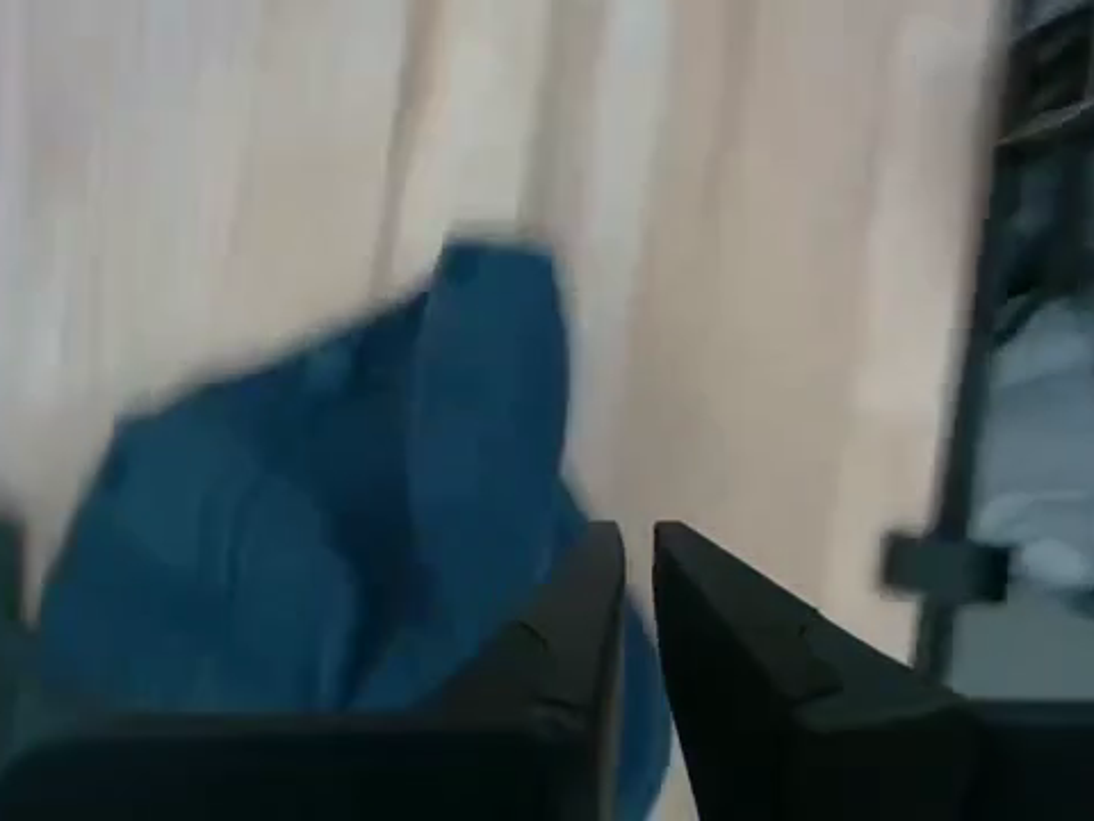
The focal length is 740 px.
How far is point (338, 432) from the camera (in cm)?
24.4
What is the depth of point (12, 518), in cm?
23.2
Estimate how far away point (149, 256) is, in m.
0.235
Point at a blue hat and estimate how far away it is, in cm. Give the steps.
Position in the image: (336, 559)
Edge pixels: (58, 679), (565, 404)
Apparent size = sqrt((565 - 58)**2 + (679 - 404)**2) = 577 px
True size ~ 18.3 cm
Depth = focal length * true size / apparent size = 740 * 18.3 / 577 = 23.5 cm
